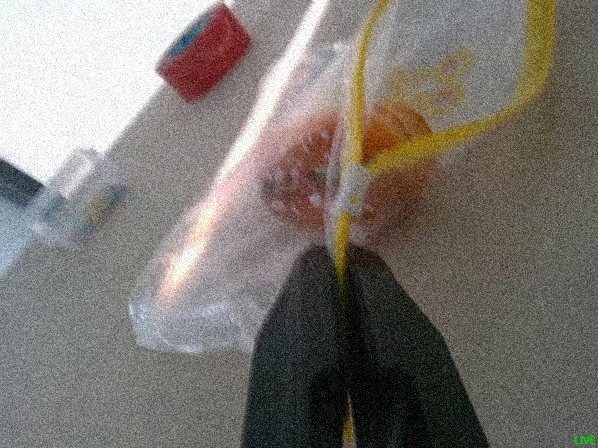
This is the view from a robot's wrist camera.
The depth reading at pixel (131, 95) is 75.4 centimetres.
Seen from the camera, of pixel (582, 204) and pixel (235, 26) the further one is pixel (235, 26).
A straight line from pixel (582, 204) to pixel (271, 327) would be 11.5 centimetres long.
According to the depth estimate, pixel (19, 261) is 53.1 centimetres from the camera.
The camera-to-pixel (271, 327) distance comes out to 6.9 centimetres.
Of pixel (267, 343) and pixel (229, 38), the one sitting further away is pixel (229, 38).
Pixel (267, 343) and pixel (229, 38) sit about 42.8 centimetres from each other.
